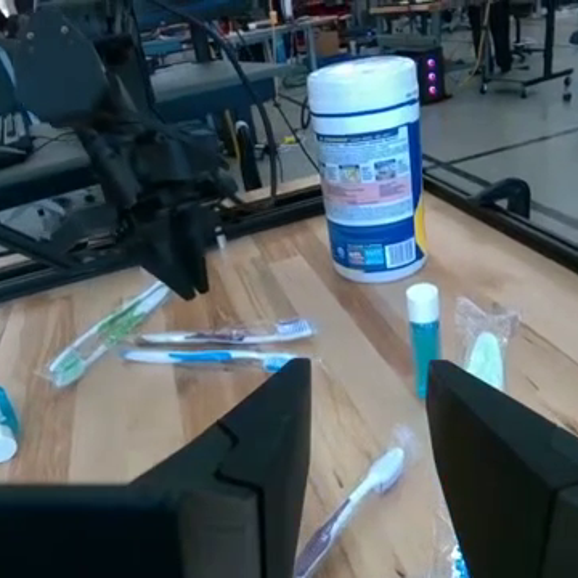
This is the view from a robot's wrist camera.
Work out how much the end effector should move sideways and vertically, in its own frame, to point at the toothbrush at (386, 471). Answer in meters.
Aligning the claw with the toothbrush at (386, 471) in the gripper's frame takes 0.032 meters to the right and 0.171 meters down.
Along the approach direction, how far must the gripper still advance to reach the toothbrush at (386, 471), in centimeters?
Approximately 17.8 centimeters.
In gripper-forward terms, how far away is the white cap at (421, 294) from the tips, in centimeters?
That'd be 24.6 centimeters.
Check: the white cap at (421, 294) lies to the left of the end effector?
no
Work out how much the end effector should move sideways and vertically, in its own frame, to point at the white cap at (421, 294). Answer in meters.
The in-plane displacement from the gripper axis to the white cap at (421, 294) amounts to 0.060 meters to the right and 0.075 meters down.
